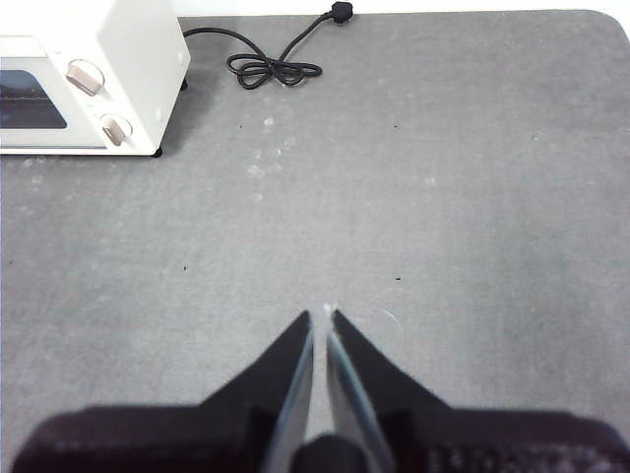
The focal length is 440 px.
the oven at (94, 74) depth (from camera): 47.3cm
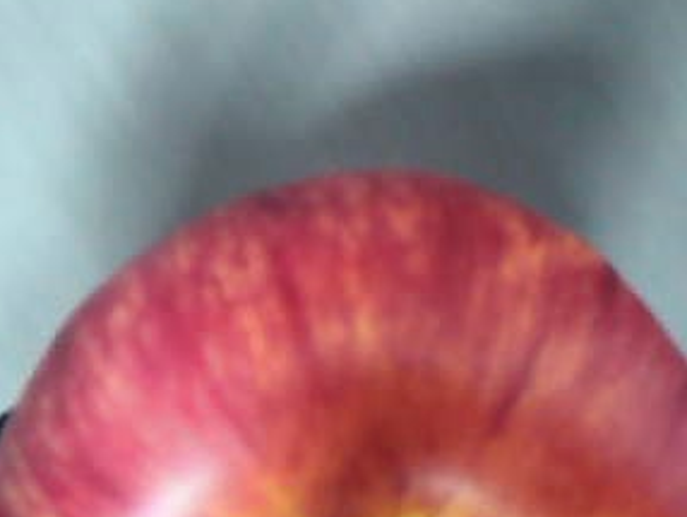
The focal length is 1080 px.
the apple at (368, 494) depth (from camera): 8.4cm
